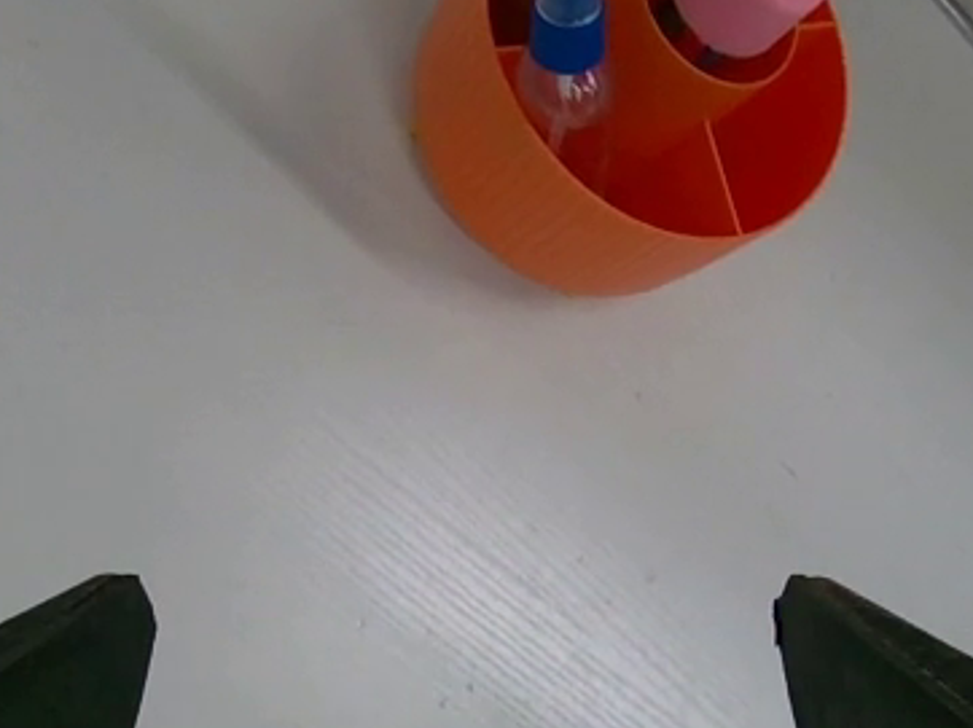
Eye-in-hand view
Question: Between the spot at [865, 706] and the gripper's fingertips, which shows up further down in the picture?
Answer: the spot at [865, 706]

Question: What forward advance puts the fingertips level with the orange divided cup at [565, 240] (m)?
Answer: 0.215

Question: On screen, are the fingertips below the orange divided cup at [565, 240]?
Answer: yes

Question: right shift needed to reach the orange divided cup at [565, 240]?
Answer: yes

